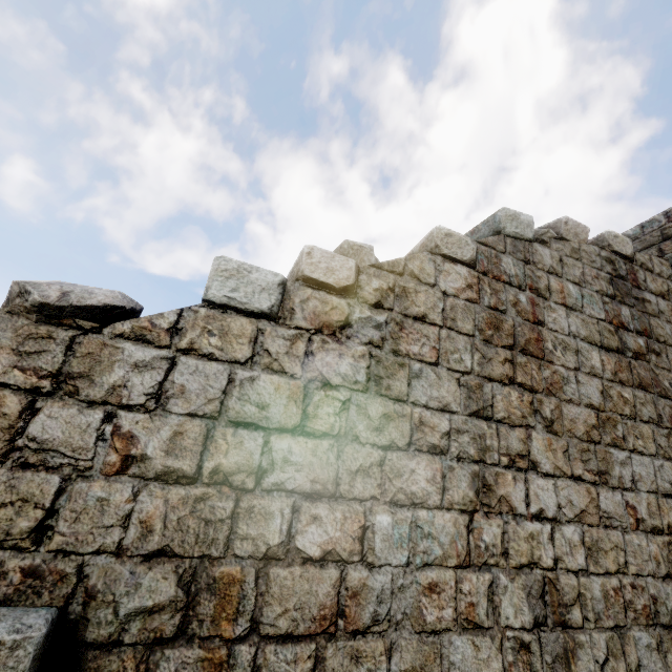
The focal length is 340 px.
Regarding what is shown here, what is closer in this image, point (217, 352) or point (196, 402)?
point (196, 402)

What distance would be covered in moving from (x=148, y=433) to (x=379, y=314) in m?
2.36

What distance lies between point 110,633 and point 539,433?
434 cm

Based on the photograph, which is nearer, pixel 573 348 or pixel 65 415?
pixel 65 415

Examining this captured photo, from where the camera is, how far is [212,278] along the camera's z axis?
117 inches

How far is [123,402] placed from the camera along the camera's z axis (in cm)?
247

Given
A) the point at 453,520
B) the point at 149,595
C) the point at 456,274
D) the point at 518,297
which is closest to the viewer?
the point at 149,595

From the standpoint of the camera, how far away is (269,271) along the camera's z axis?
10.5ft

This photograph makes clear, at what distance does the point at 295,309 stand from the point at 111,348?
1519 mm

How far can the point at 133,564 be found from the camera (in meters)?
2.22

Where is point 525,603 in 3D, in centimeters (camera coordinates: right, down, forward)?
(185, 261, 328)

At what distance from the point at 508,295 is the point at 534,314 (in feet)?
1.59

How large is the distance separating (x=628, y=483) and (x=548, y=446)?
1.39m

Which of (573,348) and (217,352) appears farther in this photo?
(573,348)

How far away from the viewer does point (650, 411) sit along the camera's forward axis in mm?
4934

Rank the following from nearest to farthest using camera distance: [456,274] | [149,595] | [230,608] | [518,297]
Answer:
[149,595] < [230,608] < [456,274] < [518,297]

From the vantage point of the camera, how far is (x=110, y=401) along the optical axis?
2438 mm

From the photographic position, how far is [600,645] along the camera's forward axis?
3434 millimetres

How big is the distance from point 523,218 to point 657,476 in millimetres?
4018

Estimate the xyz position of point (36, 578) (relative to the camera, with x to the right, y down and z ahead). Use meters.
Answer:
(-1.81, 1.46, 2.03)

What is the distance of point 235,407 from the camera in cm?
276

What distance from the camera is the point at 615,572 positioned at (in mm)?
3807

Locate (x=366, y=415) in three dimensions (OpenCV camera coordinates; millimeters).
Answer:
(296, 757, 3207)
